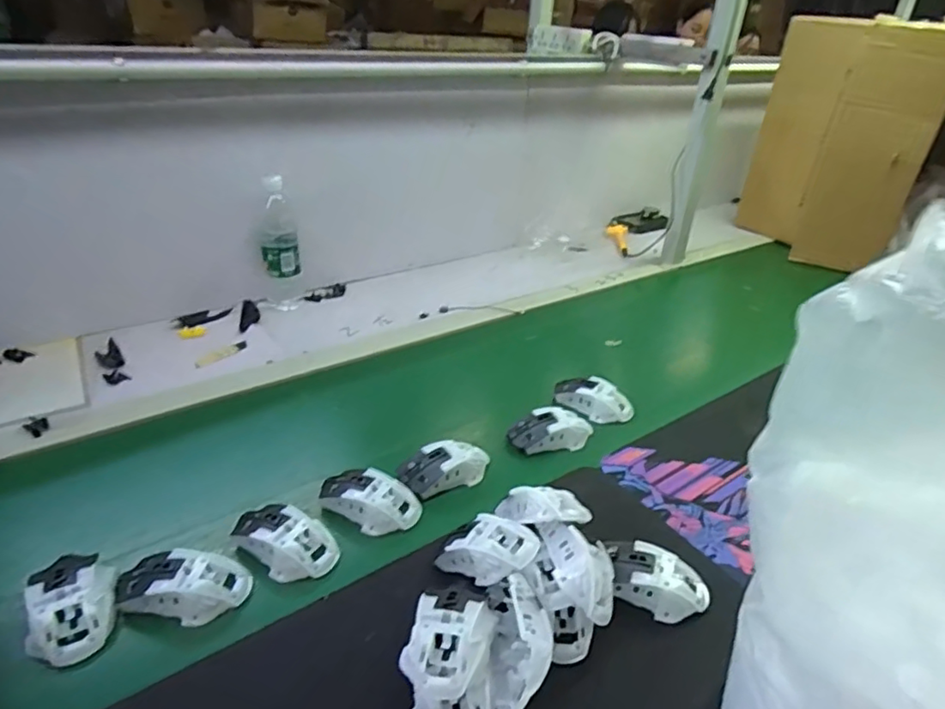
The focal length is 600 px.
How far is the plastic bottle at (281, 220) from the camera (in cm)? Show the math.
Opposite edges: (270, 176), (284, 279)
True size ≈ 17.3 cm
Size in the image = √((284 − 270)² + (279 − 176)²) = 104 px
Distance = focal length × true size / size in the image = 600 × 17.3 / 104 = 99.8 cm
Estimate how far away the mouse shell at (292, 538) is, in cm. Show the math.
Opposite edges: (253, 509), (323, 576)
True size ≈ 9.8 cm
Size in the image = √((323 − 253)² + (576 − 509)²) = 97 px
Distance = focal length × true size / size in the image = 600 × 9.8 / 97 = 60.6 cm
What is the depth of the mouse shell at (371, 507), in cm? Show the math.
Opposite edges: (331, 476), (413, 526)
True size ≈ 10.6 cm
Size in the image = √((413 − 331)² + (526 − 476)²) = 96 px
Distance = focal length × true size / size in the image = 600 × 10.6 / 96 = 66.2 cm
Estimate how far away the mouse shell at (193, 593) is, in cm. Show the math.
Opposite edges: (120, 575), (248, 597)
True size ≈ 12.0 cm
Size in the image = √((248 − 120)² + (597 − 575)²) = 130 px
Distance = focal length × true size / size in the image = 600 × 12.0 / 130 = 55.4 cm
